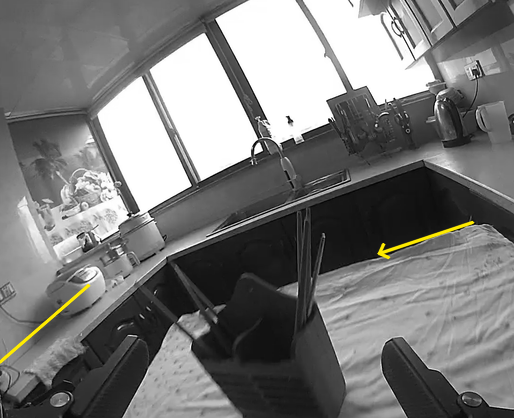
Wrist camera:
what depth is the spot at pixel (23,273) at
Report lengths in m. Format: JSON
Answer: {"result_m": 1.21}
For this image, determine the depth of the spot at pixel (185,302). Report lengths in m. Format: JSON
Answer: {"result_m": 1.57}
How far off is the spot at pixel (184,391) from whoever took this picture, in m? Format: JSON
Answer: {"result_m": 0.43}
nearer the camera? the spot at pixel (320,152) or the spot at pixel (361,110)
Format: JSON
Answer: {"result": "spot at pixel (361,110)"}
